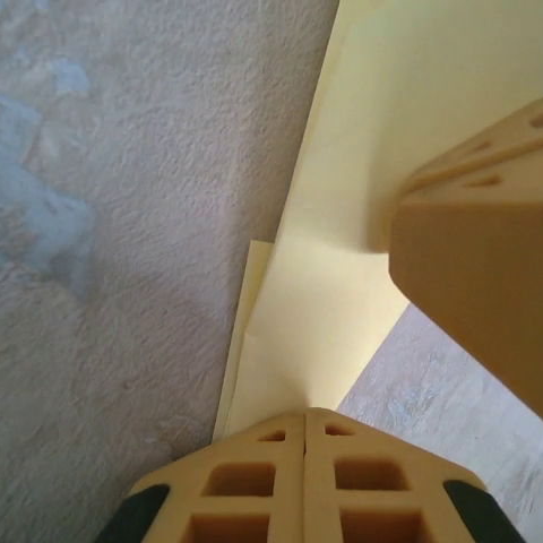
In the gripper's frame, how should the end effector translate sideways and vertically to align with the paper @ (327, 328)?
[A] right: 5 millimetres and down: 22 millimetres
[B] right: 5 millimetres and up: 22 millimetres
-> B
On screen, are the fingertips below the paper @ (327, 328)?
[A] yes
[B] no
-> A
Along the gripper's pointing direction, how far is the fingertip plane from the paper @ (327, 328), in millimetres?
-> 6 millimetres
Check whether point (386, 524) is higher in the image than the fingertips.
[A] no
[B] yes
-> A
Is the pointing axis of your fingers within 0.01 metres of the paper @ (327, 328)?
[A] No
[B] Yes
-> A
